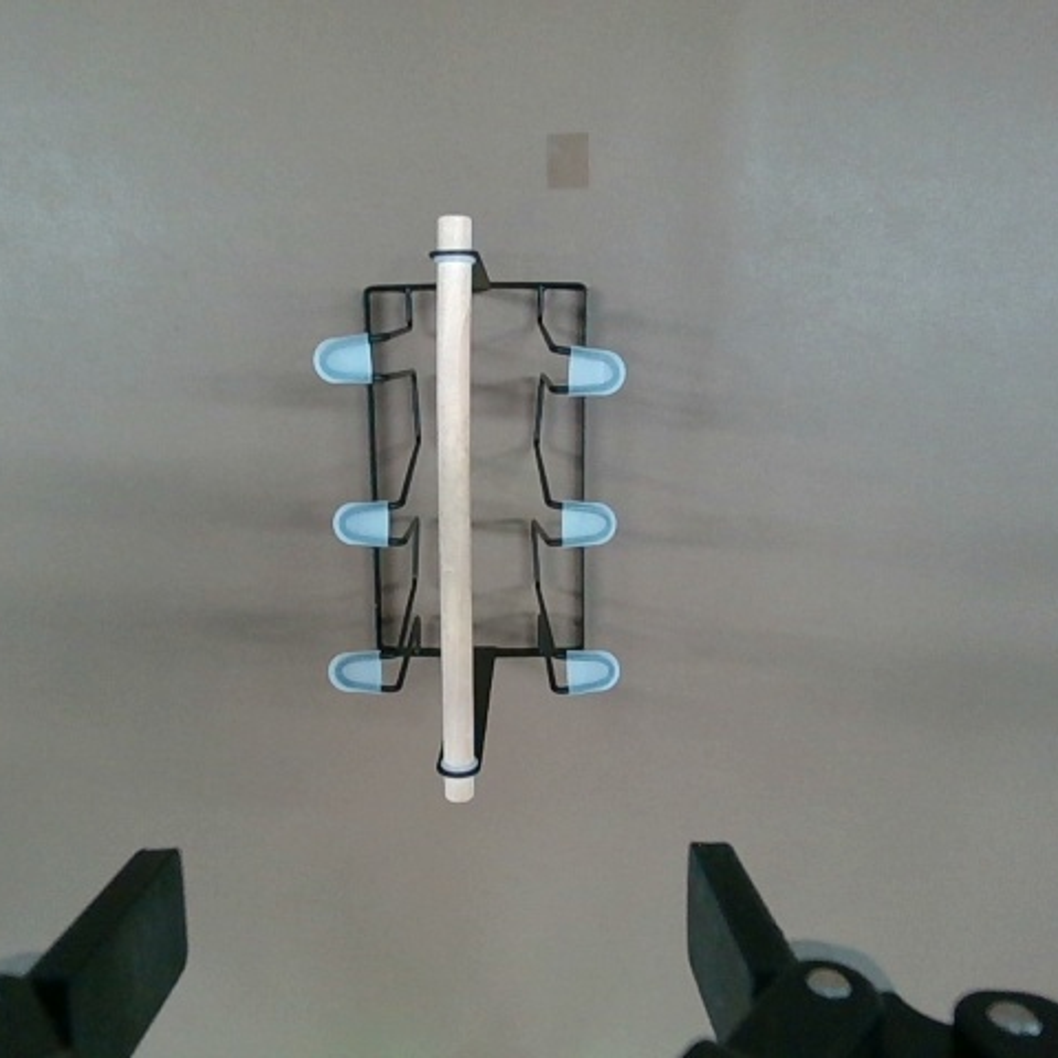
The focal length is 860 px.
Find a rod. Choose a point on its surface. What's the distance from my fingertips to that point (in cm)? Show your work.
Where the fingertips would meet: at (440, 861), depth ≈ 16.4 cm
Rod: at (455, 230), depth ≈ 32.8 cm
Forward = object depth − fingertip depth = 32.8 − 16.4 = 16.4 cm
Right of the fingertips ≈ -0.5 cm
Down from the fingertips ≈ -18.1 cm
Straight-line distance = √(forward² + right² + down²) = √(16.4² + (-0.5)² + (-18.1)²) = 24.4 cm
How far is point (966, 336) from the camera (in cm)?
49.5
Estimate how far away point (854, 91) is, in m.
0.470
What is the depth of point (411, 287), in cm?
49.9
